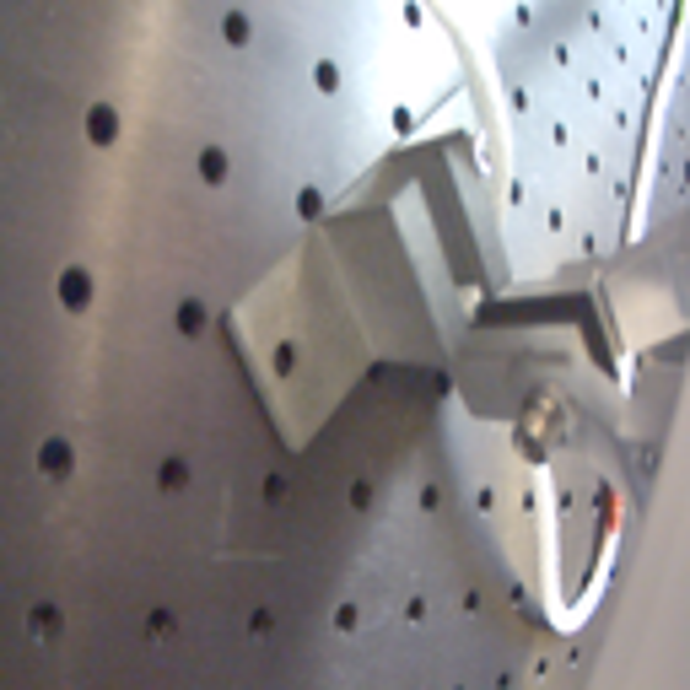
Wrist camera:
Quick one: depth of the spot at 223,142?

Approximately 0.115 metres.

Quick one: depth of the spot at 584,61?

Approximately 0.199 metres.

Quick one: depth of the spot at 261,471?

Approximately 0.123 metres.

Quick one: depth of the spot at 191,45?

Approximately 0.109 metres.

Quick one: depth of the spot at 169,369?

Approximately 0.110 metres.

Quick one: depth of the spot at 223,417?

Approximately 0.117 metres.

